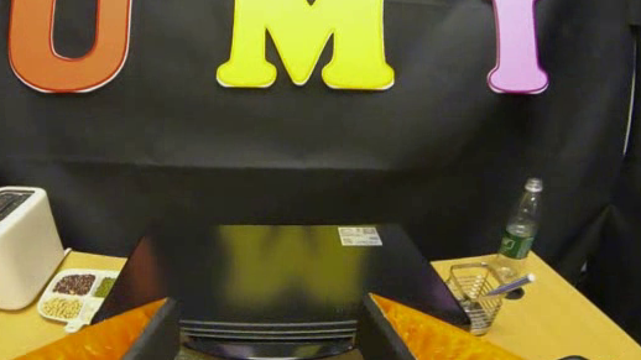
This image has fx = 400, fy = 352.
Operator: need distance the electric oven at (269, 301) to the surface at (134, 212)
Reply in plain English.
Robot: Roughly 48.6 cm.
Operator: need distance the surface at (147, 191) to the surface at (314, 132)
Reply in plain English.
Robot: Roughly 33.2 cm.
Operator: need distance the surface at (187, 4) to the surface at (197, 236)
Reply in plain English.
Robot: Roughly 48.2 cm.
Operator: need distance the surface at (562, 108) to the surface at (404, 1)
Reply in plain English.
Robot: Roughly 43.8 cm.
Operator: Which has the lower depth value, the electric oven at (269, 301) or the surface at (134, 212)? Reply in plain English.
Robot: Looks like the electric oven at (269, 301).
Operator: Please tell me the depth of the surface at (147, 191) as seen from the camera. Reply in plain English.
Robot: Approximately 68.1 cm.
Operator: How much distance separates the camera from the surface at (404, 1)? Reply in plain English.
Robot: The surface at (404, 1) sits about 66.9 cm away.
